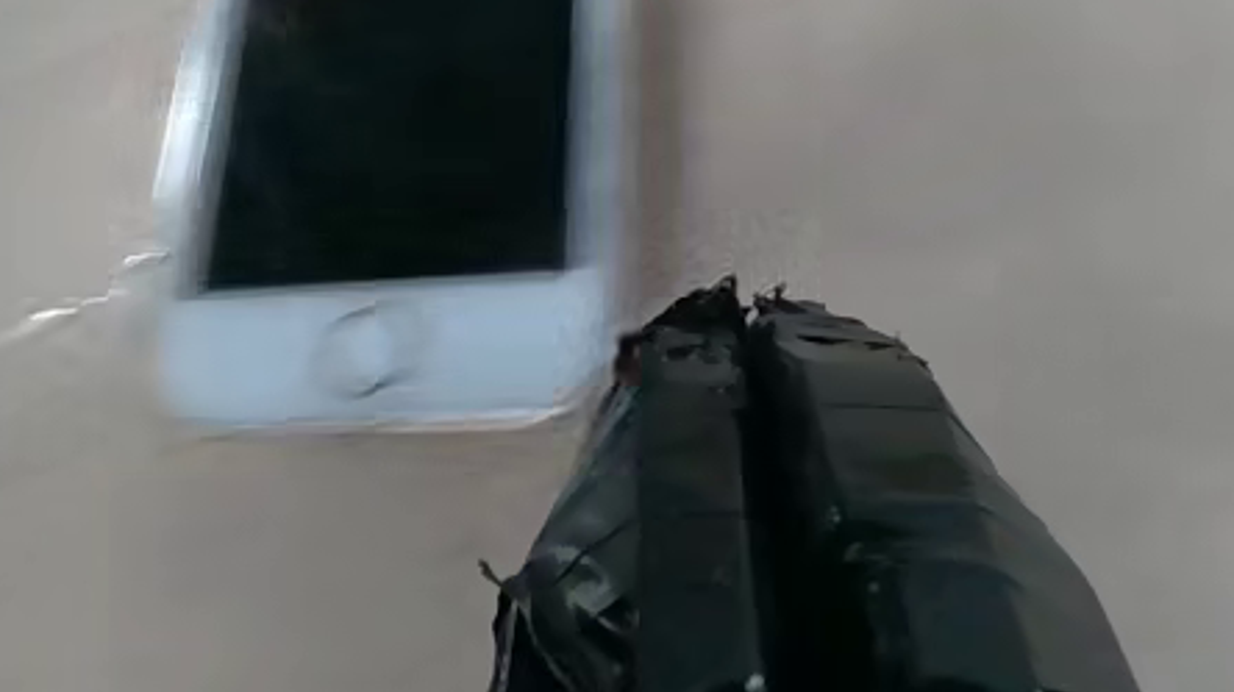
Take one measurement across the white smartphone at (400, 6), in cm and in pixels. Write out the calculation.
Actual size ≈ 5.6 cm
Opposite edges: (208, 2), (625, 11)
Apparent size = √((625 − 208)² + (11 − 2)²) = 417 px
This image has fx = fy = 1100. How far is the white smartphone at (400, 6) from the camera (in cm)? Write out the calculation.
Distance = focal length × actual size / apparent size = 1100 × 5.6 / 417 = 14.8 cm
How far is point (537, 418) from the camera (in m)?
0.125
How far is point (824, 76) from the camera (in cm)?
14.0
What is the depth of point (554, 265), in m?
0.128
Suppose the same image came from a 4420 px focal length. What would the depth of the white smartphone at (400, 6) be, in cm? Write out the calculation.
Distance = focal length × actual size / apparent size = 4420 × 5.6 / 417 = 59.4 cm
